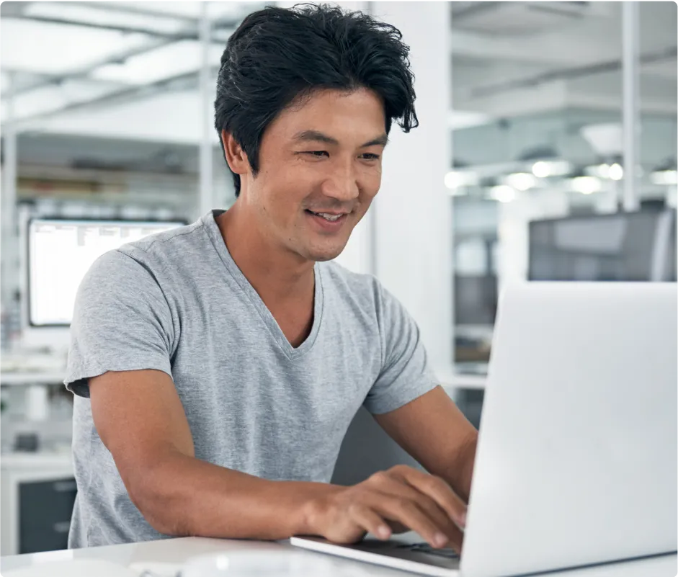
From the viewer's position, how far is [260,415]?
4.26ft

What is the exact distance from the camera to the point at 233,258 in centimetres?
134

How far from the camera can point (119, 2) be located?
22.2 feet

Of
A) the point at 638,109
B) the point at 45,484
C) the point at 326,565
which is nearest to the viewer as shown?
the point at 326,565

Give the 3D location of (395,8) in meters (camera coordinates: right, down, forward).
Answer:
(0.15, -0.72, 2.34)

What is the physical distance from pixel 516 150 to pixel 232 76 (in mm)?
9015

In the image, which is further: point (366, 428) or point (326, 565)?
point (366, 428)

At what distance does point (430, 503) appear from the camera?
825 mm

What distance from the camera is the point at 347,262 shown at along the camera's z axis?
7.60ft

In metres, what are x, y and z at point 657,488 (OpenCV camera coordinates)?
(0.29, 0.18, 0.84)

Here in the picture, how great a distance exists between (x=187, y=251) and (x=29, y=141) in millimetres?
11390

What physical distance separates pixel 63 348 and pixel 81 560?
297 cm

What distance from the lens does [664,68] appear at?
560 centimetres

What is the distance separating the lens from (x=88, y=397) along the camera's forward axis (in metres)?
1.23

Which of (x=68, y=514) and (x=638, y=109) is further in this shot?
(x=638, y=109)

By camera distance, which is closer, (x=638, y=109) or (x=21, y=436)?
(x=21, y=436)

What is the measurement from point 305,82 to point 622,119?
315 centimetres

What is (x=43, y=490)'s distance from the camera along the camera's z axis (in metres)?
3.14

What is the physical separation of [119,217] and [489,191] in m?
8.55

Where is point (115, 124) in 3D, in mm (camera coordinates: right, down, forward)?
(-2733, -2001, 11156)

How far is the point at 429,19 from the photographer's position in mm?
2416

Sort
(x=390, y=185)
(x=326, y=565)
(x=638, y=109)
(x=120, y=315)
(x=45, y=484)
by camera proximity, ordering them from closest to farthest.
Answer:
(x=326, y=565), (x=120, y=315), (x=390, y=185), (x=45, y=484), (x=638, y=109)

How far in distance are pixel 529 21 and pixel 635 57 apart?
2.84 metres
